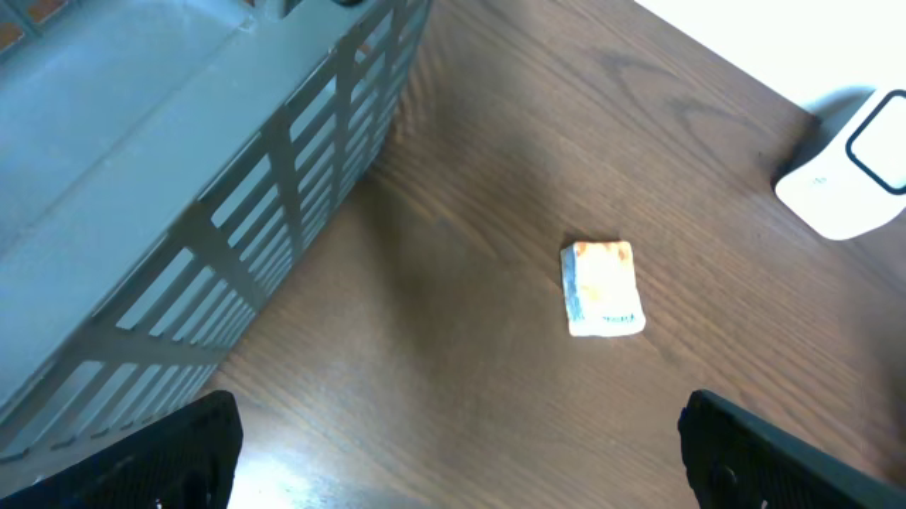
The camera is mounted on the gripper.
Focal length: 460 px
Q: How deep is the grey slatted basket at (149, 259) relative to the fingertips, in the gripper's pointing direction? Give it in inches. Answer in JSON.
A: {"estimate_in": 1.2}
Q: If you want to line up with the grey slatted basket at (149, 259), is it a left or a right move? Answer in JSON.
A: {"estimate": "left"}
